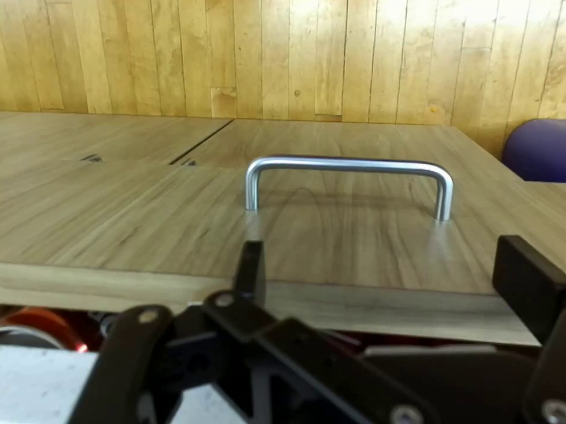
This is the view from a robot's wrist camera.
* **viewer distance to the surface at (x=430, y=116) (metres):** 0.898
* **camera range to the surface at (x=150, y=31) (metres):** 0.921
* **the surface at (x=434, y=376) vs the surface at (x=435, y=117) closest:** surface at (x=434, y=376)
